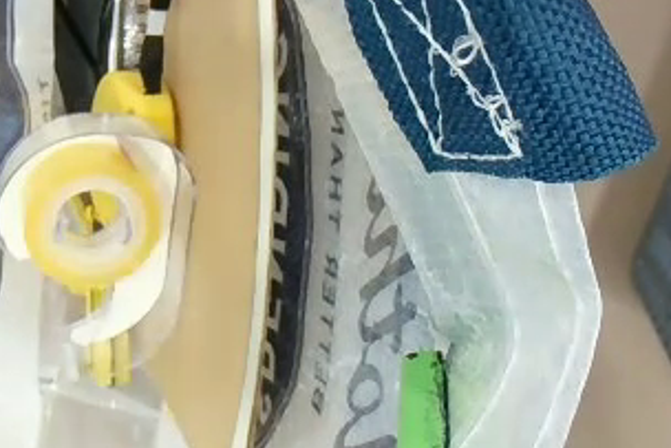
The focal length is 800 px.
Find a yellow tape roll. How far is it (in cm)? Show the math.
Position in the image: (84, 259)
Edges: (38, 168), (138, 268)
Size in pixels = √((138 - 38)² + (268 - 168)²) = 141 px
True size ≈ 3.7 cm
Depth = focal length · true size / size in pixels = 800 · 3.7 / 141 = 21.0 cm
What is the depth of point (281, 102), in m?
0.166
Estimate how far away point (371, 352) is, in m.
0.147
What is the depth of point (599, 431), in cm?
33.2
